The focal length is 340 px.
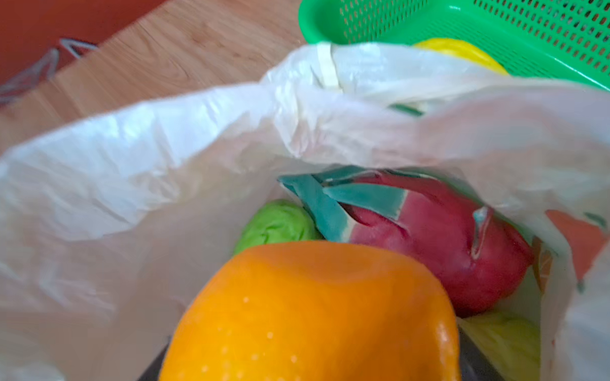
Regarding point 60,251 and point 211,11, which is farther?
point 211,11

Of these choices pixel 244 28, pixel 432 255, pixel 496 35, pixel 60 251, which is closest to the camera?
pixel 60 251

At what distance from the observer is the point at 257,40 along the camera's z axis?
1.402 feet

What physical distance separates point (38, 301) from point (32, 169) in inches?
2.10

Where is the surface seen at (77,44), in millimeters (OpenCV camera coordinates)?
(-331, -201, 487)

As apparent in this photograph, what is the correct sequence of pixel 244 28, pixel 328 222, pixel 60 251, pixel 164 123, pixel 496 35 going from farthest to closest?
pixel 244 28 → pixel 496 35 → pixel 328 222 → pixel 60 251 → pixel 164 123

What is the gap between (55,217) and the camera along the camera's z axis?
113mm

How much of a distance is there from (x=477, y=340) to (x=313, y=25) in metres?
0.25

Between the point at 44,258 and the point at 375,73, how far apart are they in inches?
5.28

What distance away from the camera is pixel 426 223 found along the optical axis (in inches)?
8.21

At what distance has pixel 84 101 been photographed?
41.4 centimetres

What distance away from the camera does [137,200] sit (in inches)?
4.78

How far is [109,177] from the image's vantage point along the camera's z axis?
10.9 cm

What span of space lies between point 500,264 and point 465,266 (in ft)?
0.07

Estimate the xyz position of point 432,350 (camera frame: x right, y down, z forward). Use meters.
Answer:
(0.025, 0.029, 0.071)

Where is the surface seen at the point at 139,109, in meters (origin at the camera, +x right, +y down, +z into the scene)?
(-0.047, -0.022, 0.098)

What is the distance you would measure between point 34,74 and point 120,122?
51.1cm

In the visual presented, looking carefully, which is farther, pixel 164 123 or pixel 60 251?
pixel 60 251

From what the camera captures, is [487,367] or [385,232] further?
[385,232]

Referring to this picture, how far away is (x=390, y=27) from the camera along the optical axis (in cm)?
38.0

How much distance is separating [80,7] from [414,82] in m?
0.53

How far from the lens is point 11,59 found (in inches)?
17.40

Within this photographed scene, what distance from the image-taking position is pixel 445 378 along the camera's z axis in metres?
0.07
